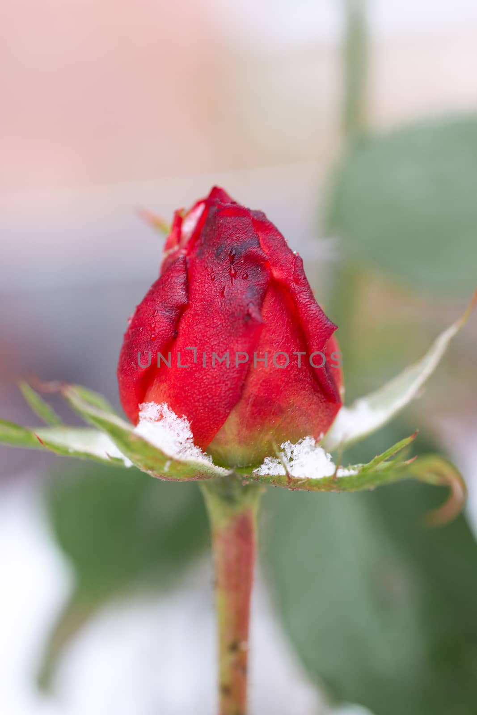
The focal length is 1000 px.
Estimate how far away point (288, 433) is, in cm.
11.6
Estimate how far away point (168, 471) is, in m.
0.109
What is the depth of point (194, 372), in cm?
11.1
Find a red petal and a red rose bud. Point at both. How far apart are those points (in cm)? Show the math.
Red petal: pixel (217, 320), depth: about 11.1 cm
Red rose bud: pixel (233, 338), depth: about 11.0 cm
Difference across the image: about 0.3 cm
Depth difference = 11.1 - 11.0 = 0.1 cm
Total distance = sqrt(difference across the image^2 + depth difference^2) = sqrt(0.3^2 + 0.1^2) = 0.3 cm
